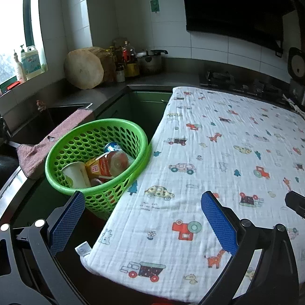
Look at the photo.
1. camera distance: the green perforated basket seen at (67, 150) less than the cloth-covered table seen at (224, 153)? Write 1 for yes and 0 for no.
0
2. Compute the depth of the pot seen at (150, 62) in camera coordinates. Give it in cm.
95.0cm
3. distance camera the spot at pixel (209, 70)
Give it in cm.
92.8cm
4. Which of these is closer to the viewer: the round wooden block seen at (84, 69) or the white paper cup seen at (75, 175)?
the white paper cup
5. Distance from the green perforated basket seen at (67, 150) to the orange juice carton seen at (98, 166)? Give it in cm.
13.9cm
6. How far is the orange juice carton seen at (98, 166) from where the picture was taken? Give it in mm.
338mm
